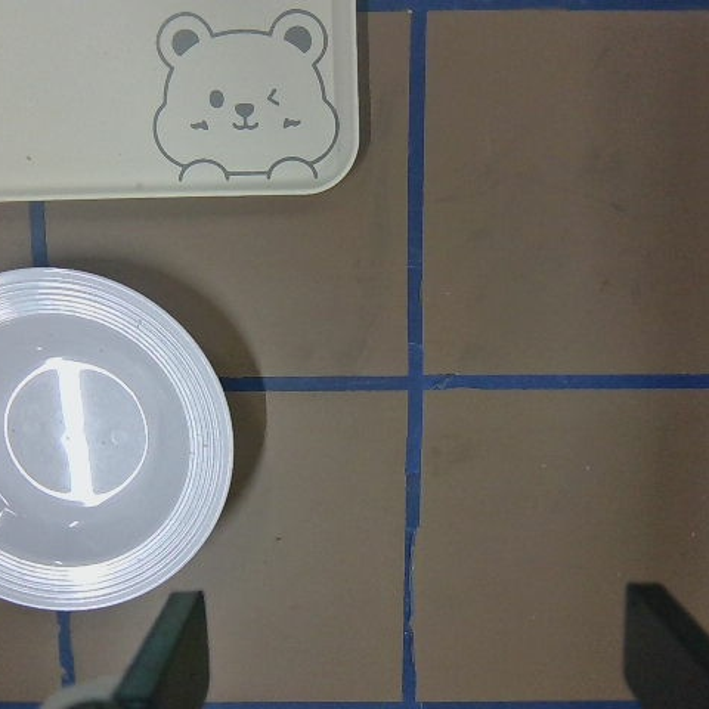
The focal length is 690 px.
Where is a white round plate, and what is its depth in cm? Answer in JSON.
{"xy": [56, 437], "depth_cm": 45.7}
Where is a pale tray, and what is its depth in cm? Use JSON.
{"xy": [31, 102], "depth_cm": 42.8}
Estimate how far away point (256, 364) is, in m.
0.458
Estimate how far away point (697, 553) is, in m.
0.480
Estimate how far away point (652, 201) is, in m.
0.441
